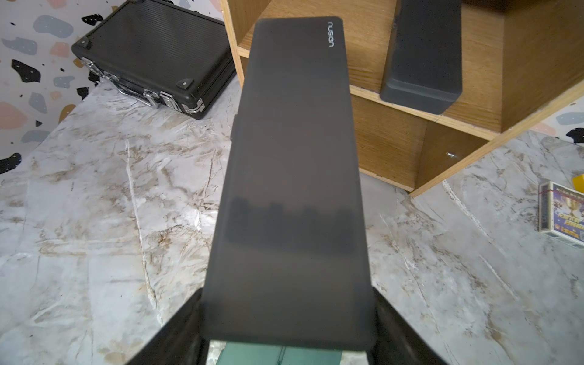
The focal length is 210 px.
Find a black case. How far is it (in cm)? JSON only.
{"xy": [157, 47], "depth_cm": 41.4}
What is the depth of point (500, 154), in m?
0.394
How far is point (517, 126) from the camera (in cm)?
19.4
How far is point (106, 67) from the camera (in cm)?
40.5
